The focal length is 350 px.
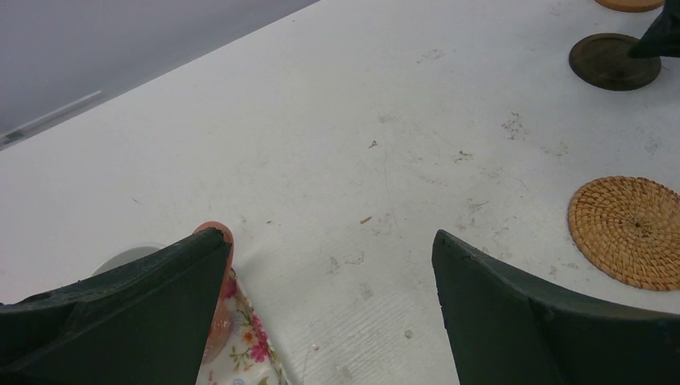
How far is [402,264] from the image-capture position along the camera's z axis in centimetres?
31.3

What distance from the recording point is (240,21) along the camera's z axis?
1.746ft

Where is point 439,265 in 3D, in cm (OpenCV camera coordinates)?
(4.0, 2.7, 13.7)

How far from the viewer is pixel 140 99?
0.470 meters

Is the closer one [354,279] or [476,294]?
[476,294]

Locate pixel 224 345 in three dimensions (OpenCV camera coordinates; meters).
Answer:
(-0.096, 0.125, 0.292)

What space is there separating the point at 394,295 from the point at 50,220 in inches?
15.28

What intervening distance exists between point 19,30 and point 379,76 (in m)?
0.437

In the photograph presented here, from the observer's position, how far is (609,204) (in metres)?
0.310

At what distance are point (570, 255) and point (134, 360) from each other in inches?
12.99

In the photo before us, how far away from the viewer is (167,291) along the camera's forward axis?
99 millimetres

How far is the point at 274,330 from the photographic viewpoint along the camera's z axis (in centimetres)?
29.8

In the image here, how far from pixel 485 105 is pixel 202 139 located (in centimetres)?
33.3

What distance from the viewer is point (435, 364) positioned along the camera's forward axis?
0.886 ft

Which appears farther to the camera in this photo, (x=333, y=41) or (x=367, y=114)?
(x=333, y=41)

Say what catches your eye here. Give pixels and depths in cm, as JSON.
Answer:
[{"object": "floral tray", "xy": [252, 357], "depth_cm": 28.7}]

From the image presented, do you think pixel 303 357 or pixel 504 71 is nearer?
pixel 303 357

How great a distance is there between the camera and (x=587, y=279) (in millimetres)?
286
